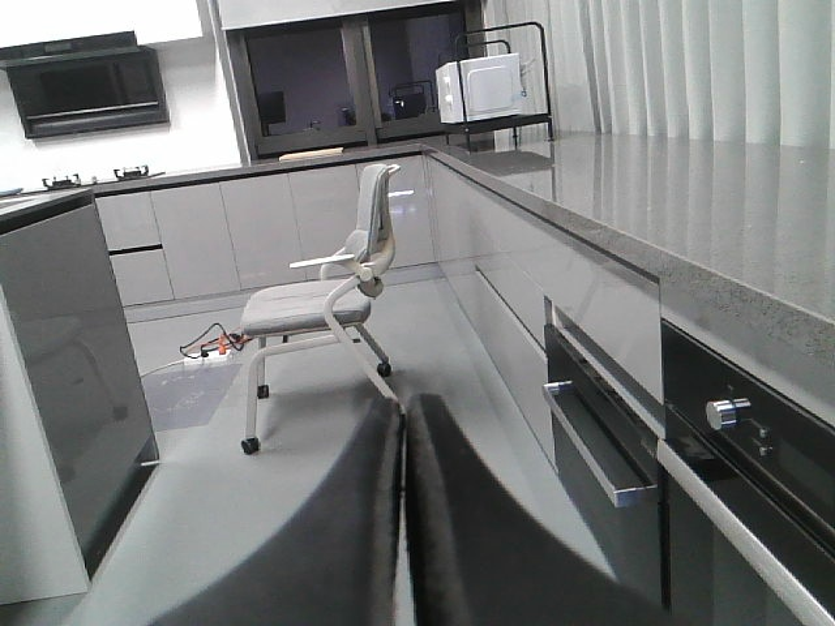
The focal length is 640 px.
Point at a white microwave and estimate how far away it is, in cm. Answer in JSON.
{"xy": [493, 94], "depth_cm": 270.3}
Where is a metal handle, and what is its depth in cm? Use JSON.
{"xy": [780, 581], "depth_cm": 59.1}
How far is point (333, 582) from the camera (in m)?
0.063
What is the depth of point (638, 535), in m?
1.001
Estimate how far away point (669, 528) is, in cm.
88.4
